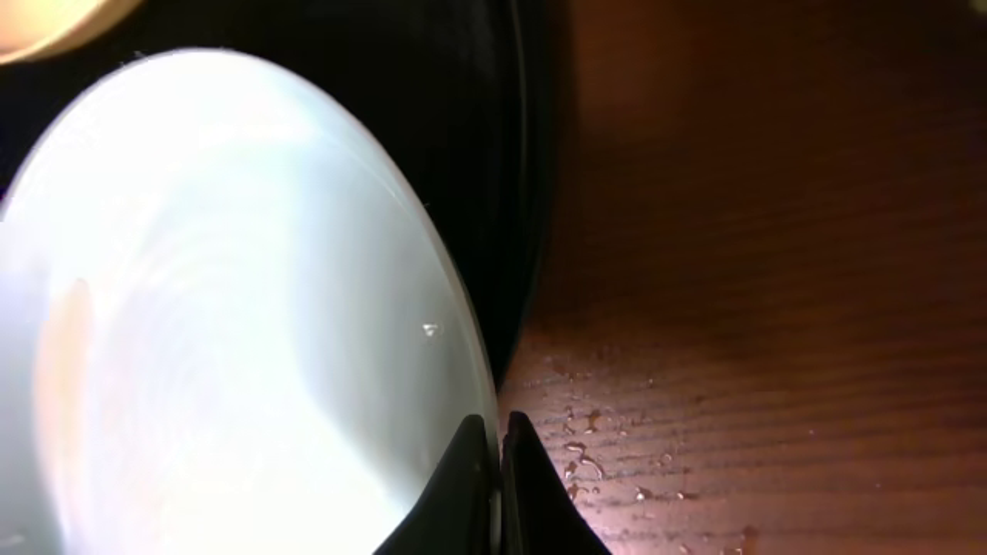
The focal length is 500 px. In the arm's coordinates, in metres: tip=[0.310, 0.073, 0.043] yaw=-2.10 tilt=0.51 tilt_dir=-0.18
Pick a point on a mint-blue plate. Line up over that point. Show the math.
Mint-blue plate: pixel (216, 309)
Going straight down, the gripper lands at: (524, 400)
Error right in the picture ≈ -0.075 m
Error up in the picture ≈ 0.028 m
Picture right, in the arm's axes = (cos(yaw), sin(yaw)) = (cos(-2.10), sin(-2.10)) = (-0.505, -0.863)
Picture up, in the arm's axes = (-sin(yaw), cos(yaw)) = (0.863, -0.505)
Move = error right · picture right + error up · picture up = -0.075 · (-0.505, -0.863) + 0.028 · (0.863, -0.505) = (0.062, 0.051) m
Target = tip + move = (0.310, 0.073) + (0.062, 0.051) = (0.372, 0.124) m
Length of the move = √(0.062² + 0.051²) = 0.080 m
Already lined up (within 0.02 m)? 0.080 ≥ 0.02, so no
